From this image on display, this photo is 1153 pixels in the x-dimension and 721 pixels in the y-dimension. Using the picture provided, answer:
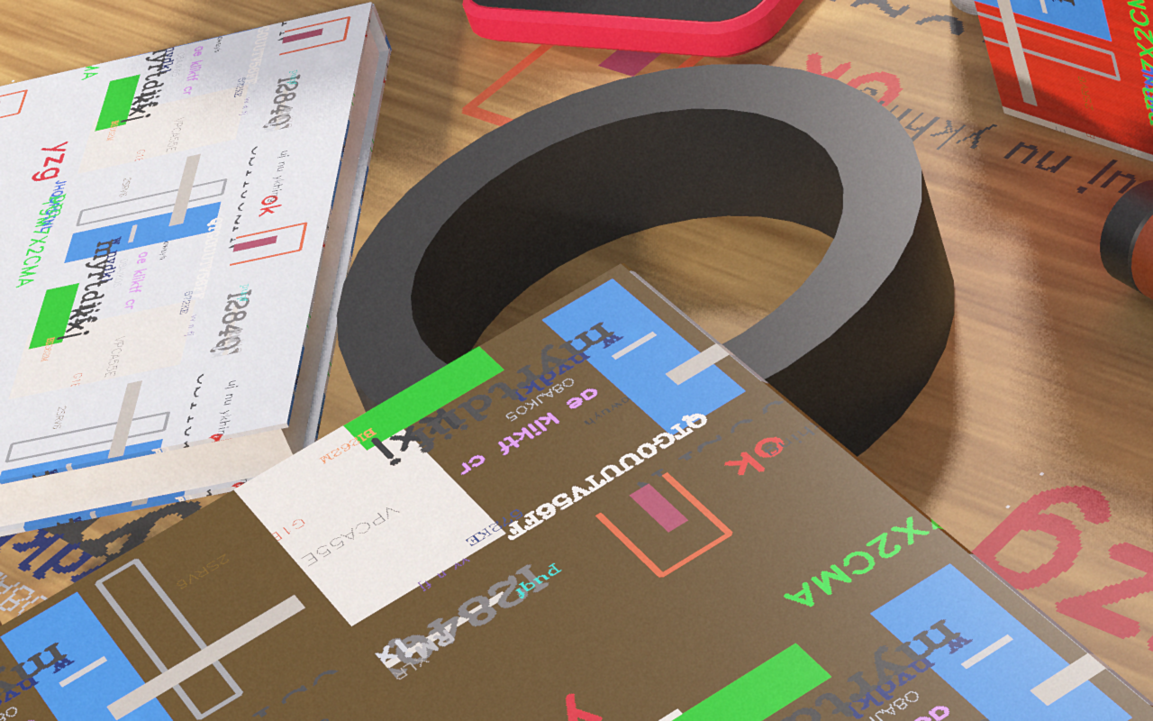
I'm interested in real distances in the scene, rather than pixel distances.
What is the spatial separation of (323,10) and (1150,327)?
230 millimetres

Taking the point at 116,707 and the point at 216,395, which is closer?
the point at 116,707

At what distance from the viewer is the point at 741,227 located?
0.612 meters

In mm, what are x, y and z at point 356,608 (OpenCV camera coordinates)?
(-30, 34, 465)

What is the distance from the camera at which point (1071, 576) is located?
0.516 metres

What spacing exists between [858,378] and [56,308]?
168 mm

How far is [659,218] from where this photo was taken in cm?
61.9

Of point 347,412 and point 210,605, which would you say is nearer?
point 210,605

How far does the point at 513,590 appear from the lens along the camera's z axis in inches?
18.04

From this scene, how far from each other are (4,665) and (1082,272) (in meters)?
0.198

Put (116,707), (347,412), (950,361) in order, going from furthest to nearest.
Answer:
(347,412) > (950,361) > (116,707)

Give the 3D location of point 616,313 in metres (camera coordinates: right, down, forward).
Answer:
(0.006, -0.007, 0.501)

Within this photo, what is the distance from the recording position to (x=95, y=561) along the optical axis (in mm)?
591

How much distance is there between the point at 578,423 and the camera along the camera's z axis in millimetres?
483

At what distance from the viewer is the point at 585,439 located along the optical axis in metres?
0.480

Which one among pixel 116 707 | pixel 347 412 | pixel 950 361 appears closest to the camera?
pixel 116 707

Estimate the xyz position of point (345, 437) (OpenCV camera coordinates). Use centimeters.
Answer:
(-3.4, 1.1, 49.7)

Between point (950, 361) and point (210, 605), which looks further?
point (950, 361)

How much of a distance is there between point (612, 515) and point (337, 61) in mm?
232

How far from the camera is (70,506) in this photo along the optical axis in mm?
602

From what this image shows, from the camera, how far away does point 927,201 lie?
56.7 centimetres

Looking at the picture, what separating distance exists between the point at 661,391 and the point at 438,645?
54mm

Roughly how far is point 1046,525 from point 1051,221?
0.079m
